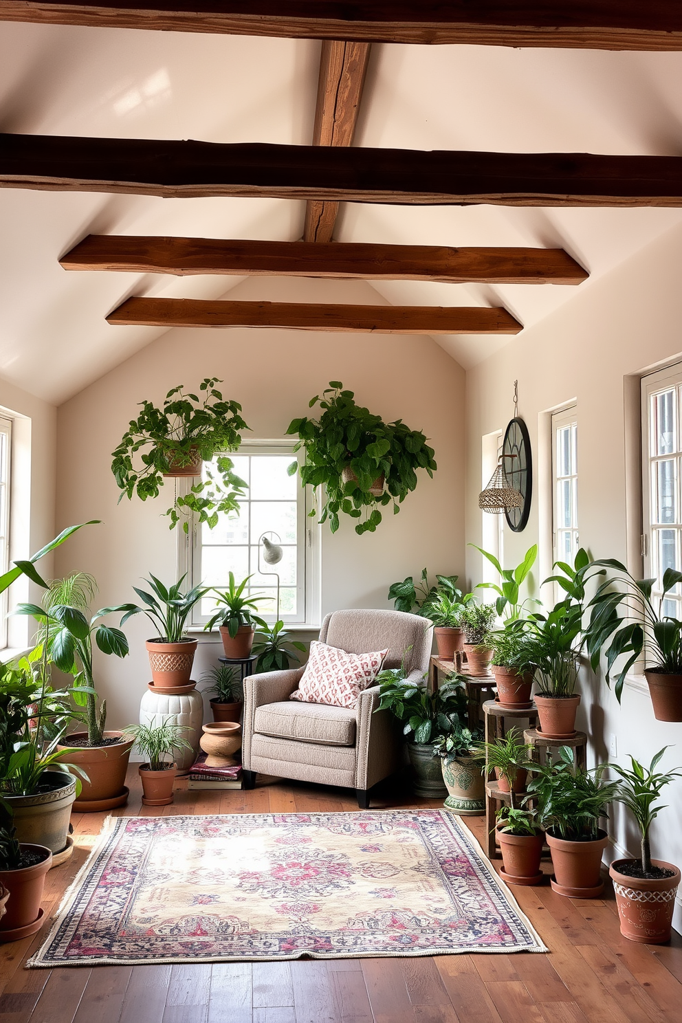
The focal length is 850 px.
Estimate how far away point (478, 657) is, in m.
4.328
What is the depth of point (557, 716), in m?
3.535
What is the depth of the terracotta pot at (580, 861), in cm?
329.9
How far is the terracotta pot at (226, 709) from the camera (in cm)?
541.4
